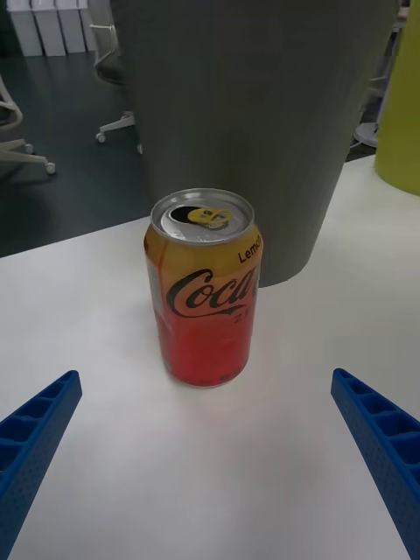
### From where this photo was taken, how far away is point [263, 465]? (in mm)
about 205 millimetres

### Depth difference? point [383, 353] vs. the can @ [204, 288]. (in mm)
about 91 millimetres

### Depth estimate for point [374, 191], please. (in mm)
about 458 millimetres

### what is distance of point [258, 87] to the camera
(in mm)
about 194 millimetres

### Of point [180, 63] and point [298, 380], is the latter farther from the camera? (Y/N)
Y

### Based on this photo, what's the distance between point [263, 465] and the can @ [204, 288]? (in mm)
about 117 millimetres

### Between point [244, 367] and point [258, 87], how far is it? (in mm)
about 185 millimetres

